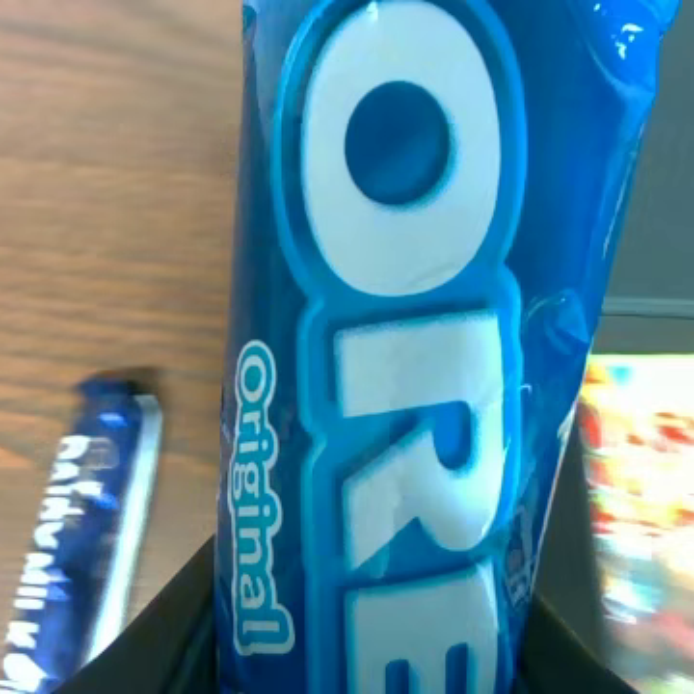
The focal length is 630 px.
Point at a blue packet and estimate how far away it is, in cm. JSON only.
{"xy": [448, 112], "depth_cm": 6.3}
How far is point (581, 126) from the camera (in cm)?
6.3
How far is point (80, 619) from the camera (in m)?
0.21
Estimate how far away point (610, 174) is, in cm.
6.4
